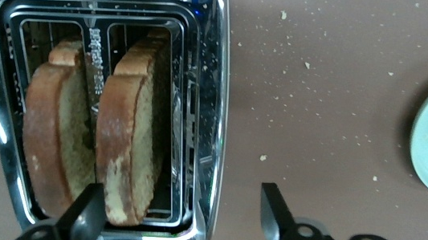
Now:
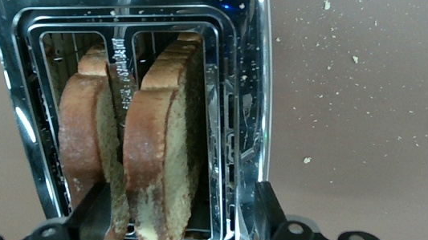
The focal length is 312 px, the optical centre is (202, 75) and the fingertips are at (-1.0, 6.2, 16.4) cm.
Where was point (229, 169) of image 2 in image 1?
[189, 153]
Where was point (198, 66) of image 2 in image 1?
[165, 60]
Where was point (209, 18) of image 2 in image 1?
[177, 15]
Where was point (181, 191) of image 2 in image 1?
[146, 170]
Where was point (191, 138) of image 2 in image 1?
[156, 125]
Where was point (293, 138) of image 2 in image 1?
[251, 137]
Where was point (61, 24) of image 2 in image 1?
[42, 13]
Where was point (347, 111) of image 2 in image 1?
[299, 113]
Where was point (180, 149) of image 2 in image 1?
[146, 132]
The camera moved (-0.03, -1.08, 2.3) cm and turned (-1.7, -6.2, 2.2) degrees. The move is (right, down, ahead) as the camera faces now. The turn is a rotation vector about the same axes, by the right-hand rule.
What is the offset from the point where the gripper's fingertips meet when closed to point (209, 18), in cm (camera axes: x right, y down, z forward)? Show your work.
Match in image 1: (177, 15)
Lens distortion: small
Corrected for the turn = (177, 15) rotated by (1.7, 6.2, -2.2) degrees = (208, 6)
Disparity in y = 6 − 18 = -12 px
Pixels from centre = 6 − 75 = -69 px
Depth = (focal length × move down − pixels from centre × move ahead) / disparity = (312 × (-1.08) − (-69) × 2.3) / (-12) = (-336.96 − (-158.7)) / (-12) = -178.26 / (-12) = 14.9 cm
Right of the camera = (x − centre x) × depth / focal length = (209 − 202) × 14.9 / 312 = 0.3 cm
Down from the camera = (y − centre y) × depth / focal length = (18 − 75) × 14.9 / 312 = -2.7 cm
Offset = (right, down, depth) − fingertips = (0.3, -2.7, 14.9) − (-1.0, 6.2, 16.4) = (1.3, -8.9, -1.5) cm
Is that point where the fingertips would close? no
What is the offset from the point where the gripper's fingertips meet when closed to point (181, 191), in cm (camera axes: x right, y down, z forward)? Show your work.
Match in image 1: (146, 170)
Lens distortion: small
Corrected for the turn = (146, 170) rotated by (1.7, 6.2, -2.2) degrees = (184, 160)
Disparity in y = 160 − 191 = -31 px
Pixels from centre = 160 − 75 = 85 px
Depth = (focal length × move down − pixels from centre × move ahead) / disparity = (312 × (-1.08) − 85 × 2.3) / (-31) = (-336.96 − 195.5) / (-31) = -532.46 / (-31) = 17.2 cm
Right of the camera = (x − centre x) × depth / focal length = (181 − 202) × 17.2 / 312 = -1.2 cm
Down from the camera = (y − centre y) × depth / focal length = (191 − 75) × 17.2 / 312 = 6.4 cm
Offset = (right, down, depth) − fingertips = (-1.2, 6.4, 17.2) − (-1.0, 6.2, 16.4) = (-0.2, 0.2, 0.8) cm
Is that point where the fingertips would close? maybe
